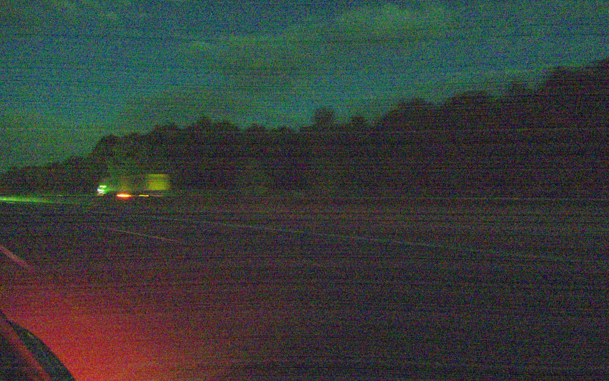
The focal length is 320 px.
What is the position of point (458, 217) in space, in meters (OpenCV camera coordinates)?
(4.33, 0.74, 9.21)

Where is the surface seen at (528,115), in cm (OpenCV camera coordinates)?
(3643, -1179, 5329)

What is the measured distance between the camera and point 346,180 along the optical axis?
5272 centimetres

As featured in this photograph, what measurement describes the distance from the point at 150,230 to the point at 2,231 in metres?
6.27

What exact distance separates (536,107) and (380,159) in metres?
24.5

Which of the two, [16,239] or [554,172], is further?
[554,172]

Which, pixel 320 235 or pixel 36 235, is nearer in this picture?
pixel 320 235

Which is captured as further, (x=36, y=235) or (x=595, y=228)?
(x=36, y=235)

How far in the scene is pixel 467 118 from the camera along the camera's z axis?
5519 centimetres

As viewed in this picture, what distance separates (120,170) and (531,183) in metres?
77.3

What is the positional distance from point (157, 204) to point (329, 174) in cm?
2665

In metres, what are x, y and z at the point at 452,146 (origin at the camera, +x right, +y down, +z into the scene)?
(23.13, -6.64, 51.03)

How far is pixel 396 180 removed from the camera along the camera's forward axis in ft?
187

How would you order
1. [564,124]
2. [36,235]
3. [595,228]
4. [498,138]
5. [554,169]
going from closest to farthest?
[595,228], [36,235], [564,124], [554,169], [498,138]

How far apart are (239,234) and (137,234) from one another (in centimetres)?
374

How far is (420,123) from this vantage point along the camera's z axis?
183 feet

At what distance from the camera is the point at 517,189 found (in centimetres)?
4864

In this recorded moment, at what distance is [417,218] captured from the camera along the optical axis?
9941 millimetres

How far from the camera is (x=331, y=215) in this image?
11985 millimetres

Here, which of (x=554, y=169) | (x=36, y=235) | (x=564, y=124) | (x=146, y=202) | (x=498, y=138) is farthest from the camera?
(x=498, y=138)

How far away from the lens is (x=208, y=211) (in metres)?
17.0

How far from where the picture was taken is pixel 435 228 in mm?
9505

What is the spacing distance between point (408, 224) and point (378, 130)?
60732 mm
